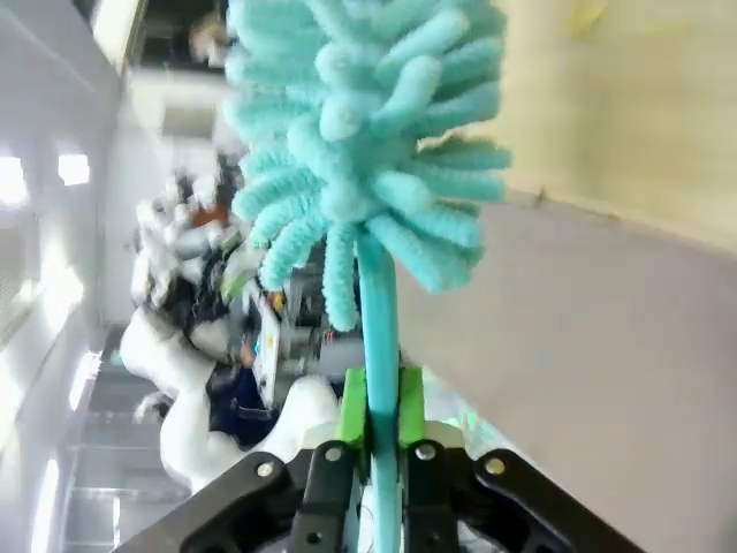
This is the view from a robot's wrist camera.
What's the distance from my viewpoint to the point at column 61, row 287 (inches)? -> 162 in.
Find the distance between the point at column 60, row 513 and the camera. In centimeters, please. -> 300 cm.
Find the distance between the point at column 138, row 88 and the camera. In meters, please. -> 4.73 m.
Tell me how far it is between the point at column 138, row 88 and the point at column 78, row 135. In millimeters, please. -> 1137 mm.
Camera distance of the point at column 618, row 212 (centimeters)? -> 34 cm.
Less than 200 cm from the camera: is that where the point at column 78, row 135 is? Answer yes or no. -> No.
